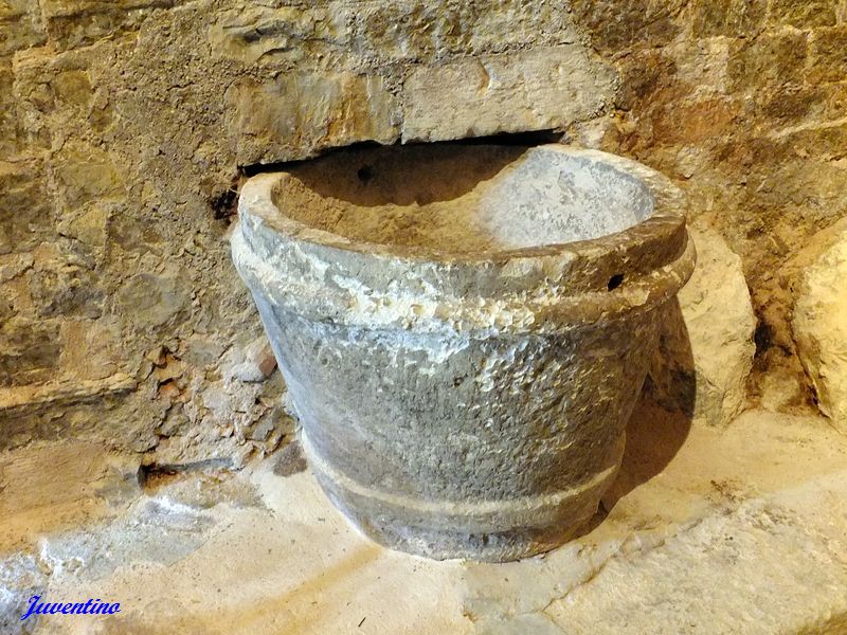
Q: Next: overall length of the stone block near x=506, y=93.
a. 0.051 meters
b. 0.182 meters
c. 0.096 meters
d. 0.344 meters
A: d
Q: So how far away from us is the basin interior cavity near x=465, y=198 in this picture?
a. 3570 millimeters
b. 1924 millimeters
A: b
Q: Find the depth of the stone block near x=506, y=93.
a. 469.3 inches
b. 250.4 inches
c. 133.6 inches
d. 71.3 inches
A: d
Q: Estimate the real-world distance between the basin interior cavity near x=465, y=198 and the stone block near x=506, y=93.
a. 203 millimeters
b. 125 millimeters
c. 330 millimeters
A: a
